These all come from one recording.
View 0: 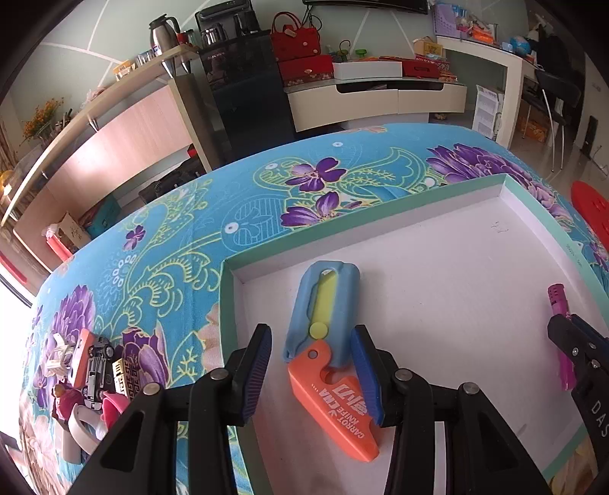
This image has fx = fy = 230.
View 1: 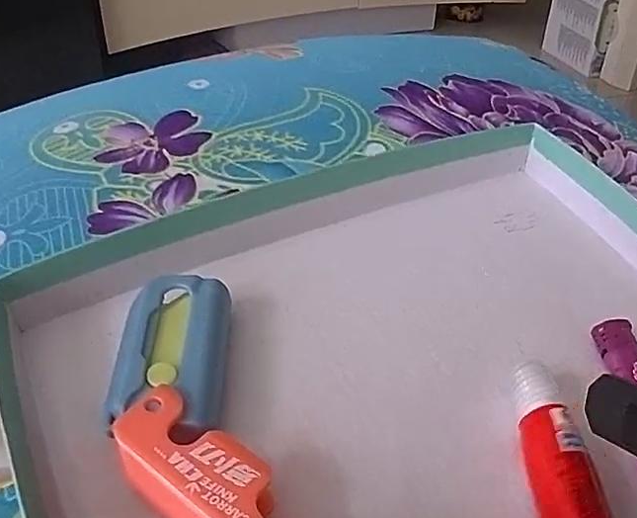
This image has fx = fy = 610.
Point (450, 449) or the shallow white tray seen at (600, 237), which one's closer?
point (450, 449)

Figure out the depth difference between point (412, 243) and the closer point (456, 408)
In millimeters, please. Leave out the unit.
69

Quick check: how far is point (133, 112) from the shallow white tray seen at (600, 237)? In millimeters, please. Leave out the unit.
281

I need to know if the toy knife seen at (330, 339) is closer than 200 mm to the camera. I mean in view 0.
Yes

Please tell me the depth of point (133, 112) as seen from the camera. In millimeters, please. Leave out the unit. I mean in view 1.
362

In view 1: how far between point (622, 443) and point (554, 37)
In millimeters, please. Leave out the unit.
1822

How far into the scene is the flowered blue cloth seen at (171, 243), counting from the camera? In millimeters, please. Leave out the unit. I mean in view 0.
225

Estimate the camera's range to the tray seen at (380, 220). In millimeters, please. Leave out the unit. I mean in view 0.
174

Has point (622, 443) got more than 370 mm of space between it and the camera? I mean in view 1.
No

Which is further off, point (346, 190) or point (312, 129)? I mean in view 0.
point (312, 129)

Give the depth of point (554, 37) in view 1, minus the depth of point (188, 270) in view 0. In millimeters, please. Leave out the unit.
1486

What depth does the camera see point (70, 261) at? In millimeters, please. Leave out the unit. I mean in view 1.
233

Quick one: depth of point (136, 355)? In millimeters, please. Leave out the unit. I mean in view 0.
160

